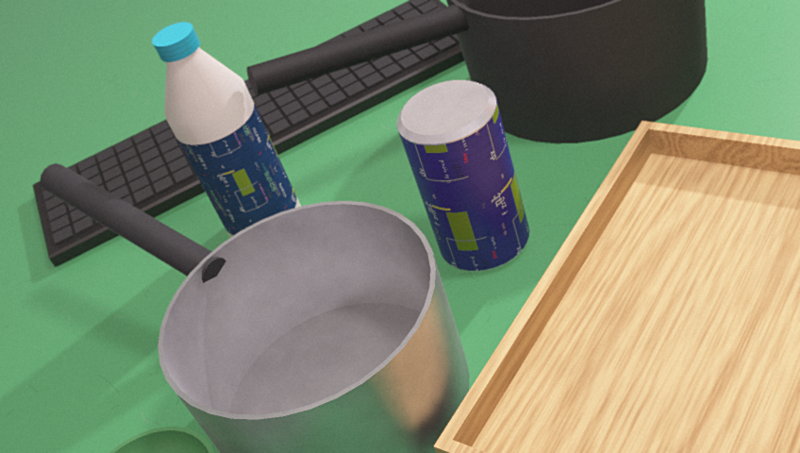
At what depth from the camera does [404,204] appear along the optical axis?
0.740 metres

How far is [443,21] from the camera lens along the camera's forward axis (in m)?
0.705

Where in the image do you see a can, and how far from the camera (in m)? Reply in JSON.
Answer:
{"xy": [465, 174], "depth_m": 0.599}

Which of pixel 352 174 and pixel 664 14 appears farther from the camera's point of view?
pixel 352 174

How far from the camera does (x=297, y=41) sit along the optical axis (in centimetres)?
99.1

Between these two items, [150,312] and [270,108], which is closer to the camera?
[150,312]

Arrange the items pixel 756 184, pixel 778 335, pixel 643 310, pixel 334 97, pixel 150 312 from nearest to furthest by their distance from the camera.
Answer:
pixel 778 335 < pixel 643 310 < pixel 756 184 < pixel 150 312 < pixel 334 97

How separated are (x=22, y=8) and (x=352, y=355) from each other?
2.942ft

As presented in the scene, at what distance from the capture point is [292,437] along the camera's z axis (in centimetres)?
49.9

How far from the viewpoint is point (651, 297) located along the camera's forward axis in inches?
23.50

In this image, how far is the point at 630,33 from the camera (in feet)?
2.205

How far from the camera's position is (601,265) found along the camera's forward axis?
2.065 feet

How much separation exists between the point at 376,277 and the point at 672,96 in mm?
274

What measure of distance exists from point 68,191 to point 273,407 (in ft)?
0.701

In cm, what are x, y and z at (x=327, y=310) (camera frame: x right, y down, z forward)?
(-5.1, 5.9, 66.9)

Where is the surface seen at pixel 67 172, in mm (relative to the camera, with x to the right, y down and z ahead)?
(-239, -39, 678)

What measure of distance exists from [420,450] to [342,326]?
136mm

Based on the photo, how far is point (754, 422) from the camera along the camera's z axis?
51.3 cm
